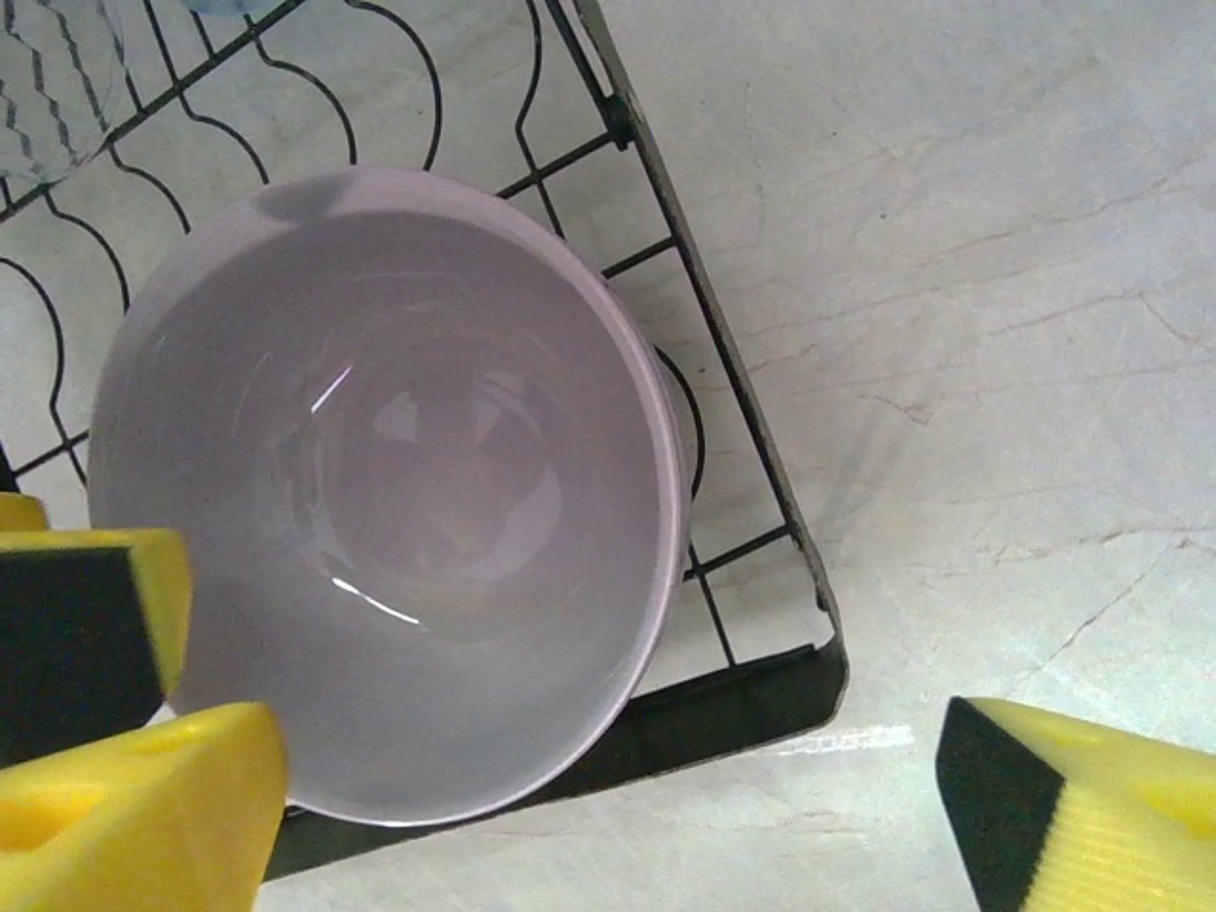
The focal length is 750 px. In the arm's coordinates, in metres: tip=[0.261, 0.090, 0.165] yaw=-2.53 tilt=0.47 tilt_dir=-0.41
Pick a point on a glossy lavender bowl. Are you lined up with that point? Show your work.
Glossy lavender bowl: pixel (394, 417)
Going straight down, the gripper lands at: (732, 538)
Offset right in the picture ≈ -0.107 m
Offset up in the picture ≈ 0.041 m
Picture right, in the arm's axes = (cos(yaw), sin(yaw)) = (cos(-2.53), sin(-2.53)) = (-0.819, -0.574)
Picture up, in the arm's axes = (-sin(yaw), cos(yaw)) = (0.574, -0.819)
Move = offset right × picture right + offset up × picture up = -0.107 × (-0.819, -0.574) + 0.041 × (0.574, -0.819) = (0.111, 0.028) m
New position = tip + move = (0.261, 0.090) + (0.111, 0.028) = (0.372, 0.118) m
Length of the move = √(0.111² + 0.028²) = 0.114 m
Lined up (within 0.02 m)? 0.114 ≥ 0.02, so no
